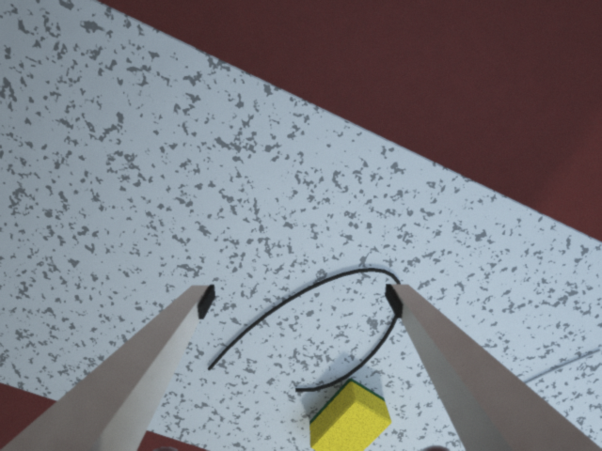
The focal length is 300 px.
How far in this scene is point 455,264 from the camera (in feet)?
1.234

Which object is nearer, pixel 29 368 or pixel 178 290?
pixel 178 290

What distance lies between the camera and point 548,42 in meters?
1.110

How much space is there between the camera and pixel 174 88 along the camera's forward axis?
0.321 m

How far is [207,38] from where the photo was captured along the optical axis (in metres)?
1.106

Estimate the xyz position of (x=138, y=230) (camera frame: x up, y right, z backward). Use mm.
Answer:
(-6, -199, -364)

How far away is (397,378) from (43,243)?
499 millimetres

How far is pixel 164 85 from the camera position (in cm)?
32.0

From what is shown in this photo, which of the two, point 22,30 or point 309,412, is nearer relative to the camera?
point 22,30

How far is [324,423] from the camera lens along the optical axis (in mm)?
410

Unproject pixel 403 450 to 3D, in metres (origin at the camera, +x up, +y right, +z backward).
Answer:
(-0.348, 0.159, -0.459)

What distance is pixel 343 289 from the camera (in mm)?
385

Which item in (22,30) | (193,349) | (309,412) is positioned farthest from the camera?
(309,412)

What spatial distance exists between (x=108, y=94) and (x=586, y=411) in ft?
2.507

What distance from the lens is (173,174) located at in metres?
0.346

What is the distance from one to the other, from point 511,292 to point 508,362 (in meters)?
0.109

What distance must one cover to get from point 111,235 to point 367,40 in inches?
44.46

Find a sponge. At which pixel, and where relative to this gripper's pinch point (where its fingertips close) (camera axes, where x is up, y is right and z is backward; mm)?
(349,419), offset (-231, 64, -276)
